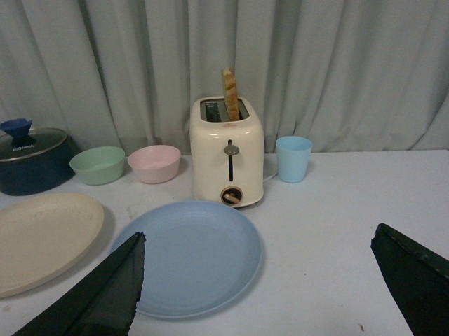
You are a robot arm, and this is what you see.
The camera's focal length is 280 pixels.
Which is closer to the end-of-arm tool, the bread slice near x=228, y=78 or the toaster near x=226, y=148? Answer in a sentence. Looking at the bread slice near x=228, y=78 and the toaster near x=226, y=148, the one closer to the robot's fingers is the toaster.
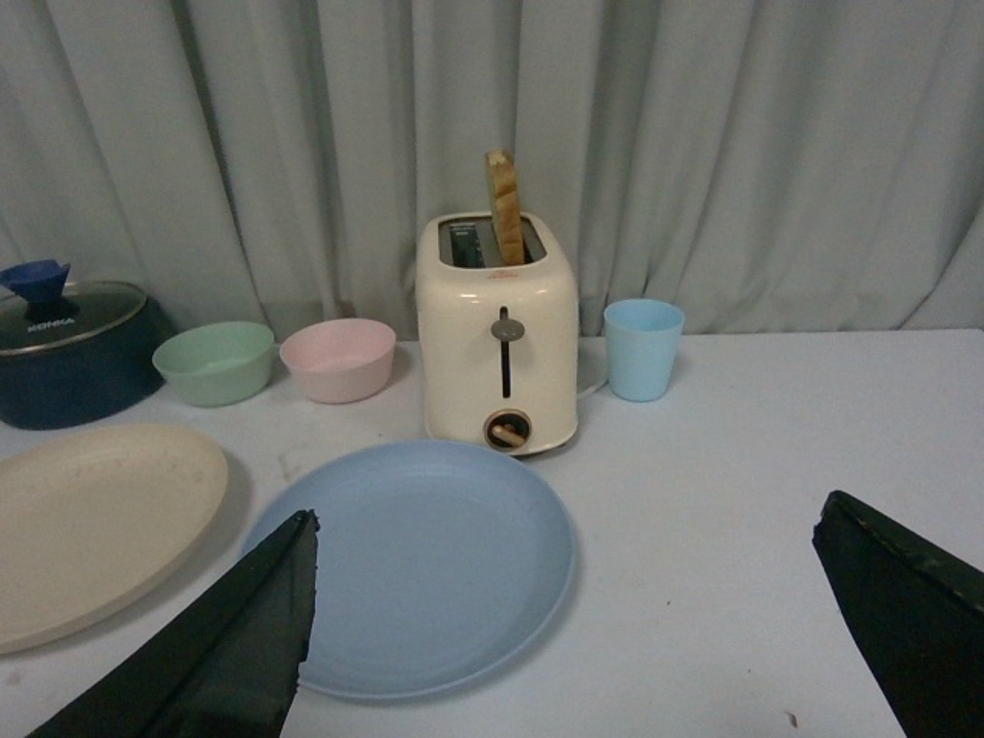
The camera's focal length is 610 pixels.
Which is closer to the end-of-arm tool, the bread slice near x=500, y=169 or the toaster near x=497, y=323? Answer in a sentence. Looking at the bread slice near x=500, y=169 and the toaster near x=497, y=323, the one closer to the robot's fingers is the toaster.
